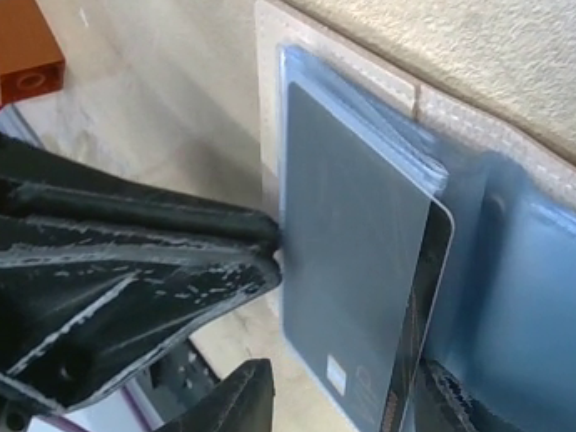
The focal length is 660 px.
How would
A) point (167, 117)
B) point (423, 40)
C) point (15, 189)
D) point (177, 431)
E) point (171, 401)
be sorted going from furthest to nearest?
point (171, 401) → point (167, 117) → point (15, 189) → point (423, 40) → point (177, 431)

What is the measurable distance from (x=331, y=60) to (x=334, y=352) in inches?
2.87

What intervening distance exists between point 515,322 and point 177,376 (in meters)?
0.286

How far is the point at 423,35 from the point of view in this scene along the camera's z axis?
0.127 meters

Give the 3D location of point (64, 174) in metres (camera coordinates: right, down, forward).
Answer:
(-0.058, -0.010, 0.178)

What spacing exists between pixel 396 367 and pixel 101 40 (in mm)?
200

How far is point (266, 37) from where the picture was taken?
174 mm

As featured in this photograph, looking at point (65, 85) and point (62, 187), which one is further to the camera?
point (65, 85)

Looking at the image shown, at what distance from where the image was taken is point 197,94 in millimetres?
222

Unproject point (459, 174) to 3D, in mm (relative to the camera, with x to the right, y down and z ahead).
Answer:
(31, -7, 116)

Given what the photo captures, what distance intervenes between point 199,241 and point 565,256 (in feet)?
0.302

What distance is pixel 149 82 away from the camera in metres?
0.255

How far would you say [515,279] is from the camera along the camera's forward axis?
11.6 cm

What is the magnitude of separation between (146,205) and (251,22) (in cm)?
5.5

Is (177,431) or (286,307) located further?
(286,307)

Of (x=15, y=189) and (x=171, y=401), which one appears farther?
(x=171, y=401)

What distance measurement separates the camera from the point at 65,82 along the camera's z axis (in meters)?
0.353

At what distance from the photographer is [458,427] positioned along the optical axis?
95 millimetres

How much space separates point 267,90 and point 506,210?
88 millimetres

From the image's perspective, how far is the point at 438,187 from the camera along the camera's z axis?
115 millimetres

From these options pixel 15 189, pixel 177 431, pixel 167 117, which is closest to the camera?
pixel 177 431

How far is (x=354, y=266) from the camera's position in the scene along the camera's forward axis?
147 millimetres

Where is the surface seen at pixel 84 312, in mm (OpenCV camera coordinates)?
(-54, 26, 178)
